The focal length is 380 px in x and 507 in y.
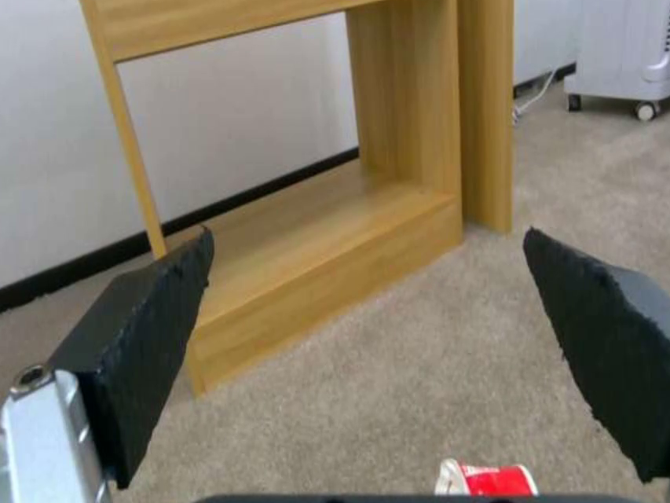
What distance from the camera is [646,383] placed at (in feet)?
0.254

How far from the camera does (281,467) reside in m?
0.495

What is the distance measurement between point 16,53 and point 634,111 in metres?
1.828

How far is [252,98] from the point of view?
1.164 metres

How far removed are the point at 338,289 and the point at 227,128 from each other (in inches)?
25.52

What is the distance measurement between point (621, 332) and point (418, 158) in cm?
81.0

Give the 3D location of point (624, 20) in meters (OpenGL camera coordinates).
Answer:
(0.913, 0.547, -1.176)

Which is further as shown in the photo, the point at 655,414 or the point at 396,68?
the point at 396,68

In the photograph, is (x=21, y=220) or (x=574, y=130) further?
(x=574, y=130)

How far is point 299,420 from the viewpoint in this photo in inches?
21.58

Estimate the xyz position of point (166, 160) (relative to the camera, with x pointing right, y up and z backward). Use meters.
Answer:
(-0.486, 0.196, -1.098)

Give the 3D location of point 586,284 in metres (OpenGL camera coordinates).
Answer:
(0.063, -0.006, -0.094)

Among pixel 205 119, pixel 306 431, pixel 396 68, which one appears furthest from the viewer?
pixel 205 119

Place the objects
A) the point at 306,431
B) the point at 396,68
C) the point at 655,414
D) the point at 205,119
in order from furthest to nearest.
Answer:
the point at 205,119 → the point at 396,68 → the point at 306,431 → the point at 655,414

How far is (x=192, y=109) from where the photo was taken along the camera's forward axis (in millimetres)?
1096

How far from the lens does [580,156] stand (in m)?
1.089

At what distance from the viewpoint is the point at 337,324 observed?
69.8 cm

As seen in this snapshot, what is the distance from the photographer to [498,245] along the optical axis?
800mm

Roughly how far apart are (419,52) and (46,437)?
0.817 meters

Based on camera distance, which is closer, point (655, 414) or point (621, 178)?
point (655, 414)

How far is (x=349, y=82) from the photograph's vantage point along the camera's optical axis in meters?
1.297

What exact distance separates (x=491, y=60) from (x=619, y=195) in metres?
0.425

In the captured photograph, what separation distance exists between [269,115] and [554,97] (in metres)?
1.243
